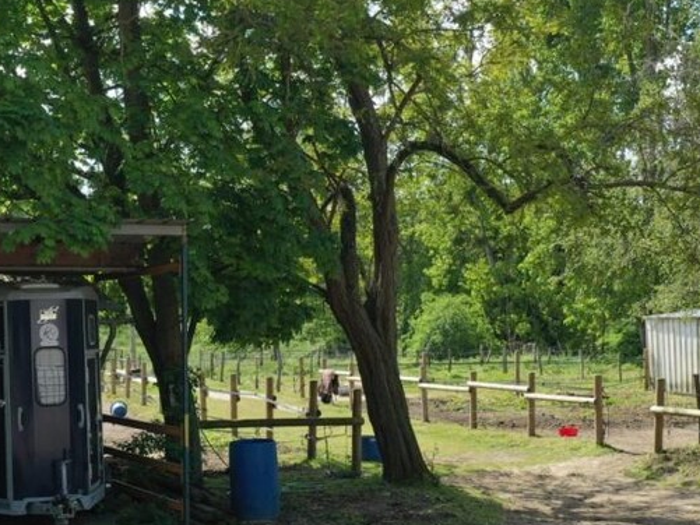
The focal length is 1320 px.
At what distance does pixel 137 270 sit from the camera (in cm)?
1295

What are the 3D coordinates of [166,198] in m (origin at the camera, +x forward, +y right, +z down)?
(12.26, -1.71, -0.59)

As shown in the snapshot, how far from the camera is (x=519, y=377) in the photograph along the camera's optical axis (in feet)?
114

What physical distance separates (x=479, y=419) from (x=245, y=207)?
1314 centimetres

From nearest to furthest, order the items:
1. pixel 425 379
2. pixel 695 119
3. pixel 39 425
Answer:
pixel 39 425 < pixel 695 119 < pixel 425 379

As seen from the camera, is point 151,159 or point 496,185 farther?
point 496,185

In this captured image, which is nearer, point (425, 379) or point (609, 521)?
point (609, 521)

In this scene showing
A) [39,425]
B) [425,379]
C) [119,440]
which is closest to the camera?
[39,425]

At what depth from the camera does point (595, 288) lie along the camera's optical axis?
3406cm

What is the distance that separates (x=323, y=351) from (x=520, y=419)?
24.3 metres

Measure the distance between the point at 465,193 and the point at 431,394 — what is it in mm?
16023

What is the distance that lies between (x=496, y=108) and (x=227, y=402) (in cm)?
1622

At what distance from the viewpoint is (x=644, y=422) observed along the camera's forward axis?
2441 centimetres

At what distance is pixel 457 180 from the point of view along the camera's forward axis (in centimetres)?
1699

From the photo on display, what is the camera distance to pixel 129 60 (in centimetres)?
1288

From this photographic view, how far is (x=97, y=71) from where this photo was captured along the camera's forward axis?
1361 centimetres

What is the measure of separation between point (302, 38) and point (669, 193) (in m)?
5.47

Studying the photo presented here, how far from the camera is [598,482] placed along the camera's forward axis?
17.1m

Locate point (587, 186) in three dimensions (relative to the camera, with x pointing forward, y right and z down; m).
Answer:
(14.97, 2.64, -0.84)

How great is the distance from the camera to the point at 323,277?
14.7 m

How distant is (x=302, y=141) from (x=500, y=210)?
2773mm

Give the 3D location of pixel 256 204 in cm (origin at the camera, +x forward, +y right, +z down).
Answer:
(1342, -95, -58)
